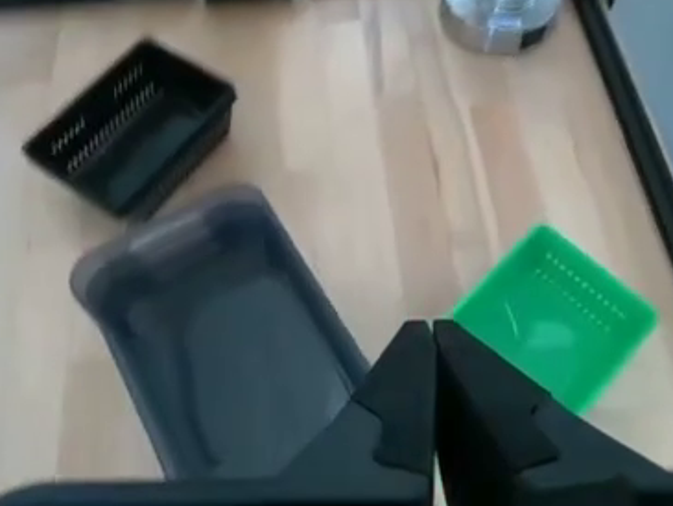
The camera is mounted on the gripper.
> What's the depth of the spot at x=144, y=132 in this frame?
23.5 inches.
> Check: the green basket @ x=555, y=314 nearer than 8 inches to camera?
No.
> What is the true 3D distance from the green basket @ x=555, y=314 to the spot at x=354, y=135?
10.2 inches.
